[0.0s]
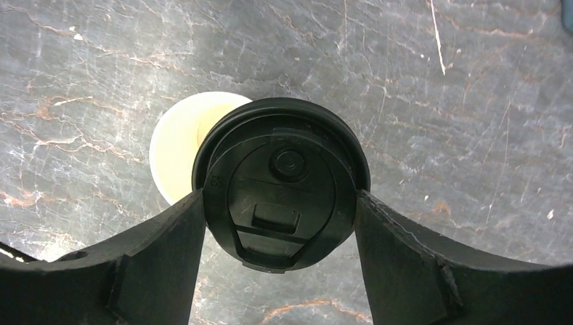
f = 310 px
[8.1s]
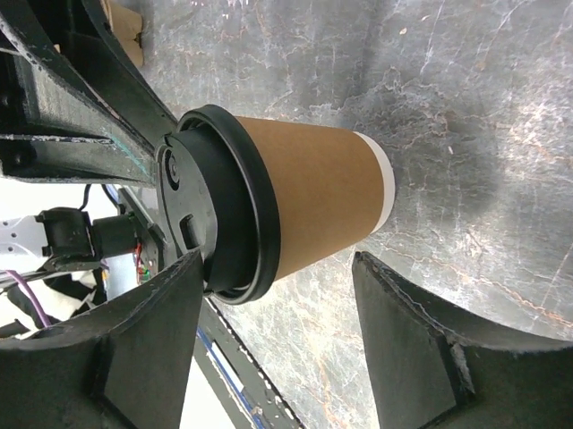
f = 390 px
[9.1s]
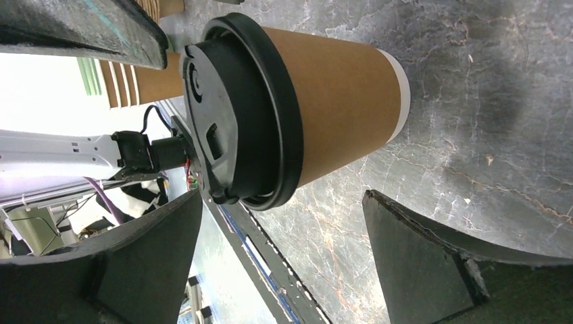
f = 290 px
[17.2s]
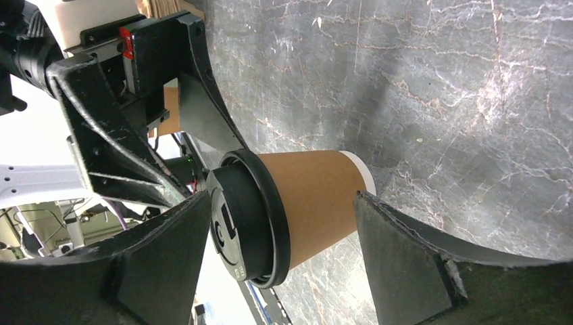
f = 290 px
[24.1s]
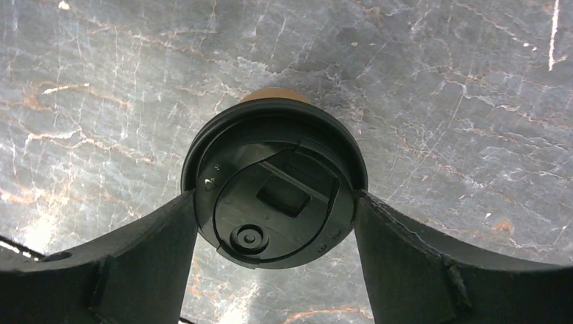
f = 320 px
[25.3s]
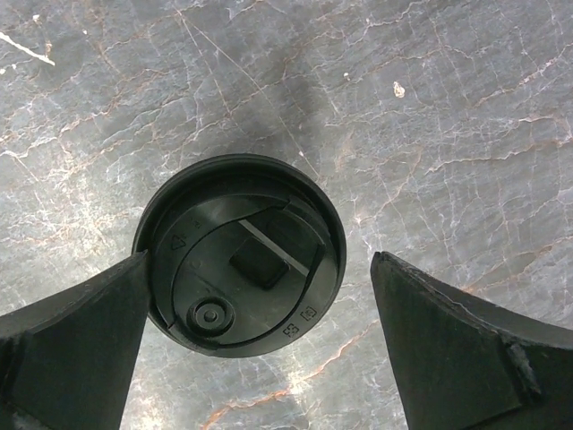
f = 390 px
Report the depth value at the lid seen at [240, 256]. roughly 153 millimetres
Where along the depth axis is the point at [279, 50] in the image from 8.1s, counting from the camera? roughly 263 millimetres
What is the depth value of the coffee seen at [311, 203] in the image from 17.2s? roughly 171 millimetres
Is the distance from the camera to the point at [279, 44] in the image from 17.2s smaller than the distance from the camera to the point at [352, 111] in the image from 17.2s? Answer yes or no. no
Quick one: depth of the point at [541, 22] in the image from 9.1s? roughly 109 millimetres
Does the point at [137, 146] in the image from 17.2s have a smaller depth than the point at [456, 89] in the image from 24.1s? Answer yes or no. yes
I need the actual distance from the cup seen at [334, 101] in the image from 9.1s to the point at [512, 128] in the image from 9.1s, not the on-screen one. roughly 77 millimetres
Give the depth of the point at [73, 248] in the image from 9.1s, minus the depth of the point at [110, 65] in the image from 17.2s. -111 millimetres
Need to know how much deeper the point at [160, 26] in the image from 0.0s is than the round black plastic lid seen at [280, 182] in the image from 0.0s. roughly 122 millimetres
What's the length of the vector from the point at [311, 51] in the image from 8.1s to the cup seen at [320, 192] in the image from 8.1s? roughly 119 millimetres
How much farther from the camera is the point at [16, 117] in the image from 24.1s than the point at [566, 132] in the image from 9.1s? 114 millimetres
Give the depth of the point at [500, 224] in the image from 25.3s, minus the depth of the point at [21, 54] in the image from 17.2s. 86 millimetres
